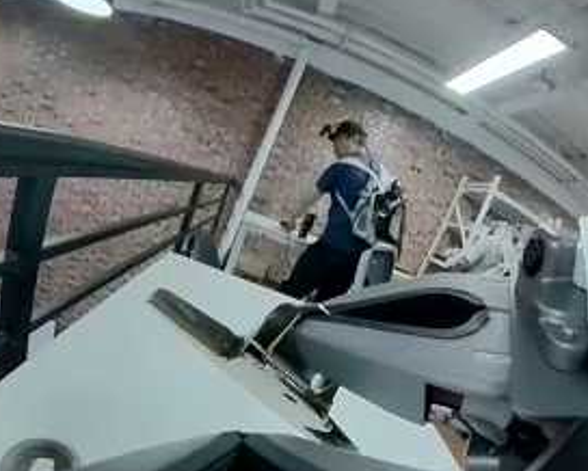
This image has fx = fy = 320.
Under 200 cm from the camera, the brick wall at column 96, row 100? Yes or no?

No

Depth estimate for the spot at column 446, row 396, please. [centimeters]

11.5

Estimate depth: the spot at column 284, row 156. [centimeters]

338.9

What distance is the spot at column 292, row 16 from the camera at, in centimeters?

283.2

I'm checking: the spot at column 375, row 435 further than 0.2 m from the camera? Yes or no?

Yes

